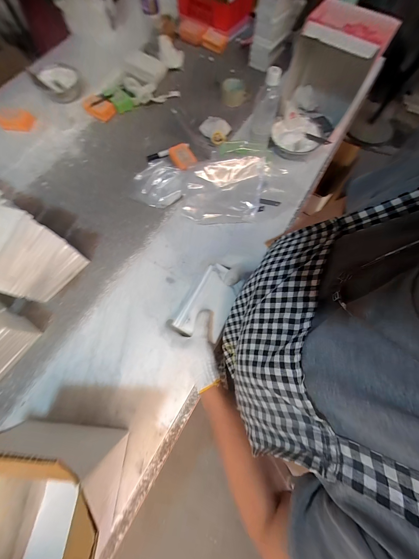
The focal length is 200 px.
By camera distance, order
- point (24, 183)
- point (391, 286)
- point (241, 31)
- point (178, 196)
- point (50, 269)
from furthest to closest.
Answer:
point (241, 31) > point (24, 183) > point (178, 196) > point (50, 269) > point (391, 286)

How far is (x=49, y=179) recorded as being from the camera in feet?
2.109

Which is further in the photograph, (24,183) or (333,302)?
(24,183)

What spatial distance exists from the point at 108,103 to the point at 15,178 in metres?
0.414

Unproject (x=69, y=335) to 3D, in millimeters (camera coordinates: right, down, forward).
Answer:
(-353, 140, 507)

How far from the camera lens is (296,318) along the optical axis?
0.214m

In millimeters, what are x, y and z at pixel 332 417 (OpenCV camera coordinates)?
(99, 111, 162)

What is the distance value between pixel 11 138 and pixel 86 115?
0.856 ft

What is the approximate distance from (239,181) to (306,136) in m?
0.284

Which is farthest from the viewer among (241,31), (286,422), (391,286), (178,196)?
(241,31)

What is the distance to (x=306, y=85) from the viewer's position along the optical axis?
2.159 feet

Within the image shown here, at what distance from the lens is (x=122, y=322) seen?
19.94 inches

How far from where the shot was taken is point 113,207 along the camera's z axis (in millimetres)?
623

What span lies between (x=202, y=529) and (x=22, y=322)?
1.280 meters

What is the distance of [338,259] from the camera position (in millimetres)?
204

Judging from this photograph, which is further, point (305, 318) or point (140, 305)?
point (140, 305)

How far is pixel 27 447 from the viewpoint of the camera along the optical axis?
365mm

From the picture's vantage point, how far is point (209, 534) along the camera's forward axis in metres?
0.974

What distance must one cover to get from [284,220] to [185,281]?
1.132 feet

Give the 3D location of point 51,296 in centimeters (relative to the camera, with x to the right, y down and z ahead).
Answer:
(-41.3, 4.5, 52.6)

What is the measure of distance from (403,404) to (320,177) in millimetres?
716

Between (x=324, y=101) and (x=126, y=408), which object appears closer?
(x=126, y=408)

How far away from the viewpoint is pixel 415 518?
0.115 meters
